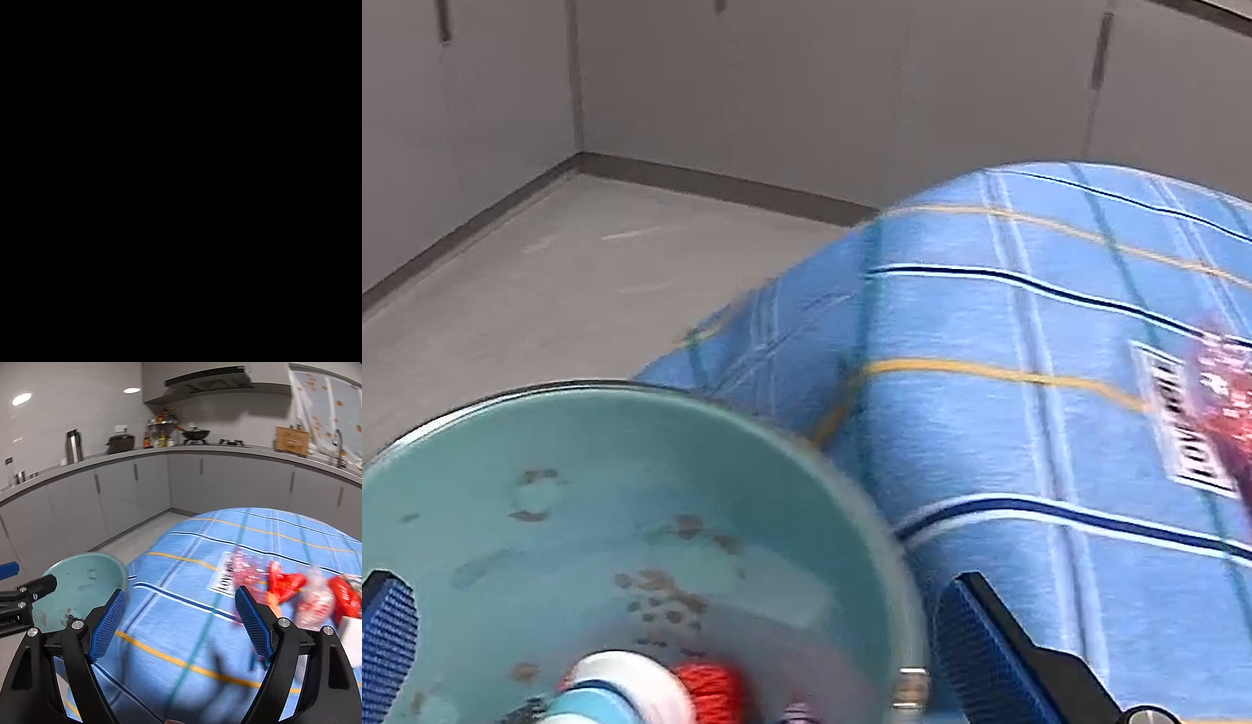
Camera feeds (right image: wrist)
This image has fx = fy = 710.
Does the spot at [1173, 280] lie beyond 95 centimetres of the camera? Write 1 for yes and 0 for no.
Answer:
0
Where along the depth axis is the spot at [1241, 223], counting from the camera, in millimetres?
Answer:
About 503 millimetres
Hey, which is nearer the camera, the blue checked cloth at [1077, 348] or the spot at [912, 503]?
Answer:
The spot at [912, 503]
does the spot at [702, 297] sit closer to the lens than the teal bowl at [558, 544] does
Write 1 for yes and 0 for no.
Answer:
0
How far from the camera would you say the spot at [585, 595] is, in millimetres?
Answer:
About 346 millimetres
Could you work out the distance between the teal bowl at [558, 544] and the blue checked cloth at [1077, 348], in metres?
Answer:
About 0.27 metres
